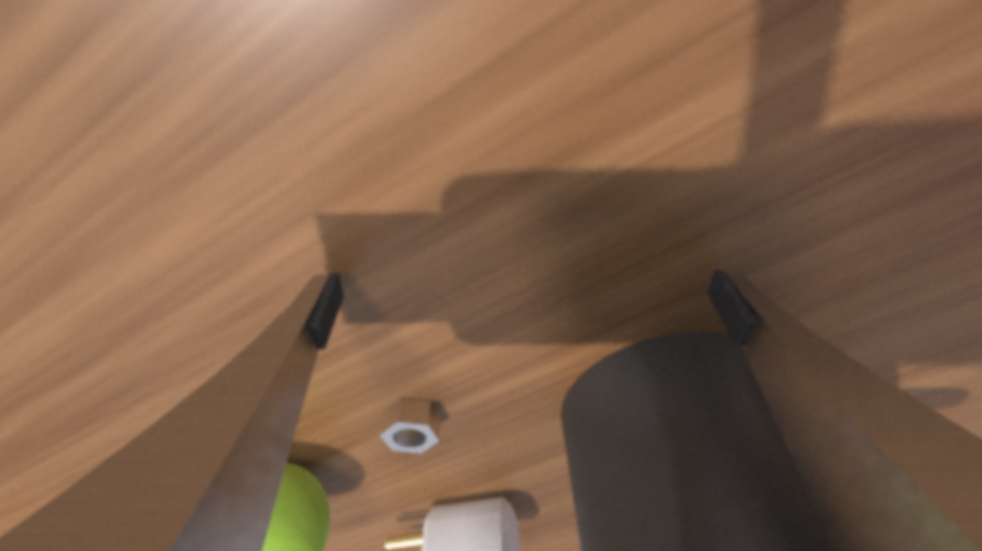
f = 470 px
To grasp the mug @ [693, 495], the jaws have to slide right.
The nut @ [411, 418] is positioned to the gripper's left.
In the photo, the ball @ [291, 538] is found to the left of the gripper.
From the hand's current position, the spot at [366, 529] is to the left.
